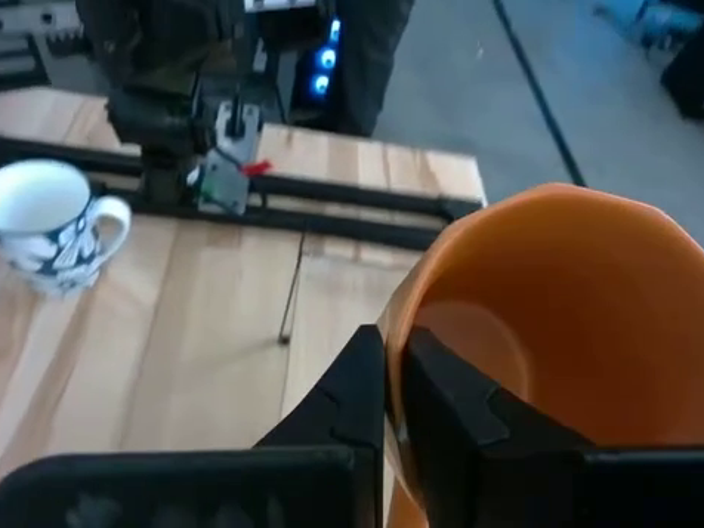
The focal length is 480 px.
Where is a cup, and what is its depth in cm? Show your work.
Location: (39, 209)
Opposite edges: (12, 267), (80, 173)
Size in pixels = sqrt((80 - 12)**2 + (267 - 173)**2) = 116 px
Real size ~ 9.5 cm
Distance from the camera = focal length * real size / size in pixels = 480 * 9.5 / 116 = 39.3 cm
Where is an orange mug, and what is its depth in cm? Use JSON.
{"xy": [564, 287], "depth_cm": 13.9}
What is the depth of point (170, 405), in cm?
41.6
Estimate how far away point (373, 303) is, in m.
0.527
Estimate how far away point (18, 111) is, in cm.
58.3
